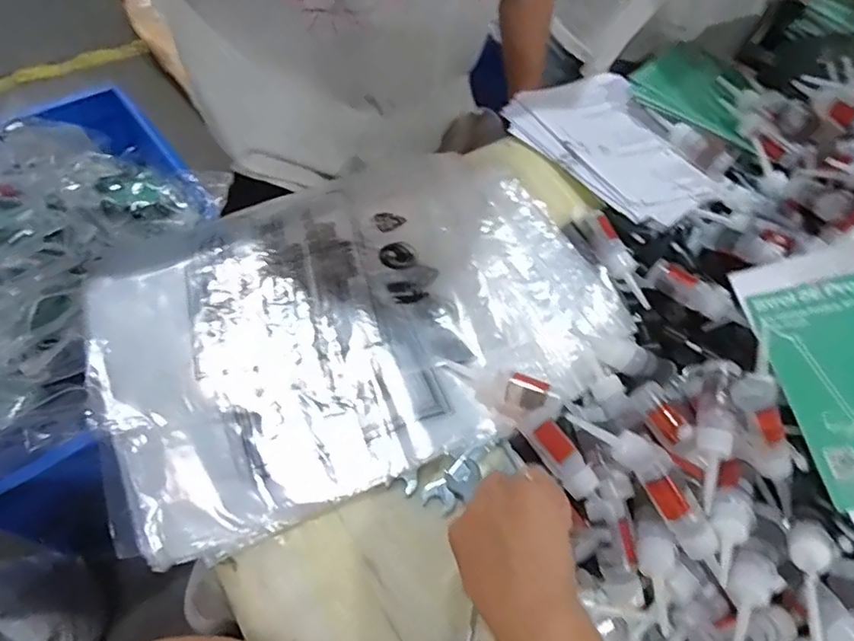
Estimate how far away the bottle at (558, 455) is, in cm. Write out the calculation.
Edges: (528, 416), (592, 493)
Actual size ≈ 7.4 cm
Apparent size = √((592 − 528)² + (493 − 416)²) = 100 px
Focal length ≈ 590 px
Distance from the camera = focal length × actual size / apparent size = 590 × 7.4 / 100 = 43.7 cm
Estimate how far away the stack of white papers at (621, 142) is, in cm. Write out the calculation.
Edges: (531, 91), (695, 209)
Actual size ≈ 22.7 cm
Apparent size = √((695 − 531)² + (209 − 91)²) = 202 px
Distance from the camera = focal length × actual size / apparent size = 590 × 22.7 / 202 = 66.3 cm
